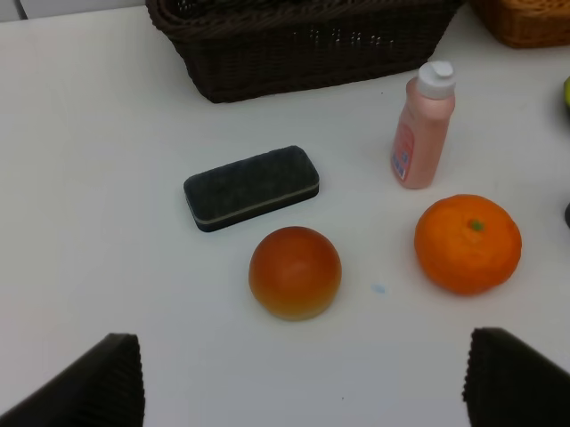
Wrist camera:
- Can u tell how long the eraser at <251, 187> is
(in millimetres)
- 104 mm.
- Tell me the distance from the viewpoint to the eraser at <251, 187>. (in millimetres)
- 419 mm.
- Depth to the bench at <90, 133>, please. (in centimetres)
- 47.9 cm.
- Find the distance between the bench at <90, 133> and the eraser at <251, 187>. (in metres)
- 0.166 m.
